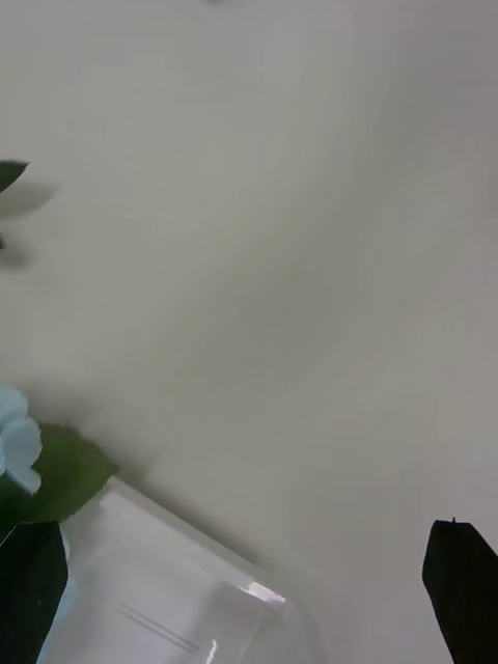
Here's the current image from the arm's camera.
Need depth of the point at (201, 22) from the camera. Report lengths in cm.
40.0 cm.
Is the point at (472, 141) or is the point at (325, 474) the farther one from the camera?
The point at (472, 141).
Of the two, the point at (91, 254) and the point at (273, 199), which one is farther back?
The point at (273, 199).
the point at (137, 306) further than 20 cm from cam
True or false?
True.
